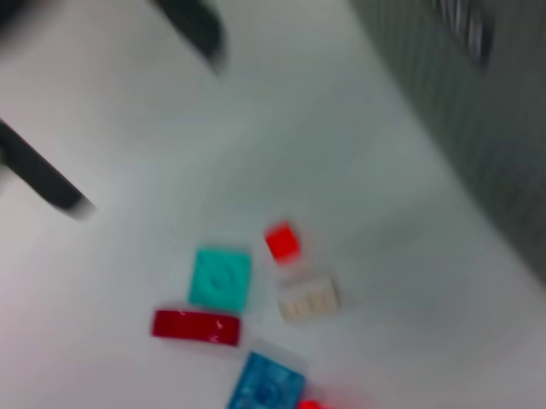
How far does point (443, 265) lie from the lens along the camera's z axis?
0.287 meters

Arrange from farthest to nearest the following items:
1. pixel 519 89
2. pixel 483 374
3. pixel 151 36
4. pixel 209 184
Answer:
1. pixel 151 36
2. pixel 209 184
3. pixel 483 374
4. pixel 519 89

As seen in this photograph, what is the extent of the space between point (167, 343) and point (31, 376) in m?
0.082

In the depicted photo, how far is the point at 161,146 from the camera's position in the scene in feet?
1.110

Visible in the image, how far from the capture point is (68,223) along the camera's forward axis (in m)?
0.331

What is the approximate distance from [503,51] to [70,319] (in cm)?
26.9

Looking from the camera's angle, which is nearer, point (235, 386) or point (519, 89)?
point (519, 89)

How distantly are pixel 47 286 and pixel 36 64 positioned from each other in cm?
16.5

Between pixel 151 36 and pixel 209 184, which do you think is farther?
pixel 151 36

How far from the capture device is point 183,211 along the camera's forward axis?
0.321 metres

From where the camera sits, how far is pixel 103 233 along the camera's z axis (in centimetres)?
32.5

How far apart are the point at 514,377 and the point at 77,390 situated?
23.7 cm

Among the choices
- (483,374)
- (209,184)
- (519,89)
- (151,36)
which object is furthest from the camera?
(151,36)

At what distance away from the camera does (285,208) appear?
311mm

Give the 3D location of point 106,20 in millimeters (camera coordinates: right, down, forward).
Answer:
(-124, -136, 377)

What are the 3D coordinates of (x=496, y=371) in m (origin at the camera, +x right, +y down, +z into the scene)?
(0.111, 0.084, 0.266)

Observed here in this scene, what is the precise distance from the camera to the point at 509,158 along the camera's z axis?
226mm

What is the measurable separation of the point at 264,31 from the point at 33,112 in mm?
169

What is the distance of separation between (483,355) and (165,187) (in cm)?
20.7

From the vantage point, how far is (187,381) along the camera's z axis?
289mm

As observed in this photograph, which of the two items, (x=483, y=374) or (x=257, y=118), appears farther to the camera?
(x=257, y=118)

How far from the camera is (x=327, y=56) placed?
338 millimetres

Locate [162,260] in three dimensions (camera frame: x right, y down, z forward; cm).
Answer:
(-7.0, 3.2, 31.4)
